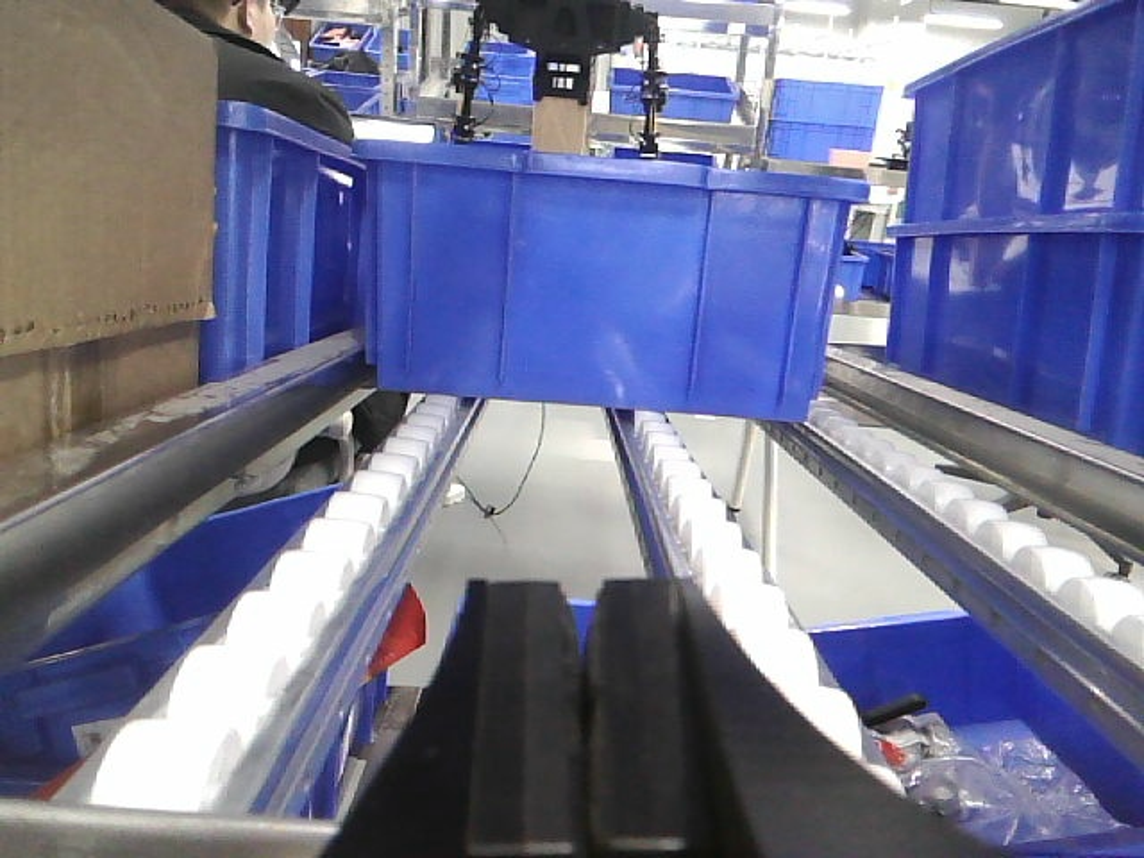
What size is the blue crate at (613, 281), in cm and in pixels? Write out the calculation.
Real size ≈ 33.1 cm
Edge pixels: (362, 257), (829, 303)
Apparent size = √((829 - 362)² + (303 - 257)²) = 469 px
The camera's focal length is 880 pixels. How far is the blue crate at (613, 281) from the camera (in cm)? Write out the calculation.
Distance = focal length × real size / apparent size = 880 × 33.1 / 469 = 62.1 cm
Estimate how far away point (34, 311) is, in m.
0.34
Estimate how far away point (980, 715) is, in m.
1.03
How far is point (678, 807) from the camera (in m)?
0.07
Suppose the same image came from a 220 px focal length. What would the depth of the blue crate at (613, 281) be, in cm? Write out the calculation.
Distance = focal length × real size / apparent size = 220 × 33.1 / 469 = 15.5 cm
